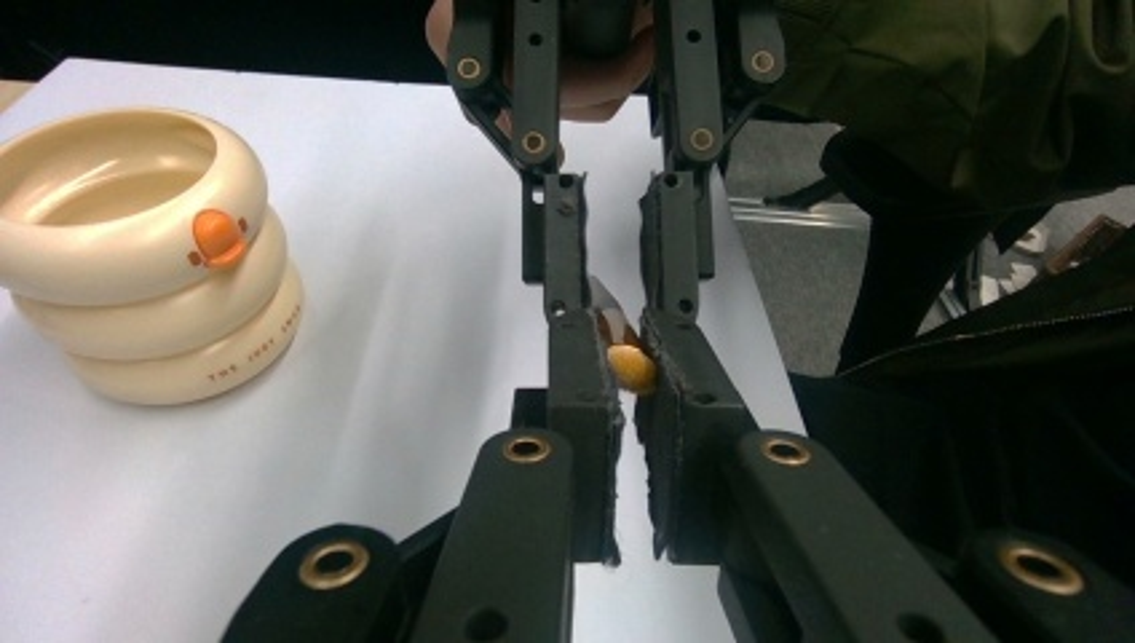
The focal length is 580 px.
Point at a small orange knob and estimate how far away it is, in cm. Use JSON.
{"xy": [218, 234], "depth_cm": 21.4}
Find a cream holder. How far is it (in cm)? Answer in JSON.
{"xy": [151, 277], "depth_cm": 20.8}
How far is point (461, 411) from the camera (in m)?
0.278
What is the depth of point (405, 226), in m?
0.356
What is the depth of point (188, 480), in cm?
24.3
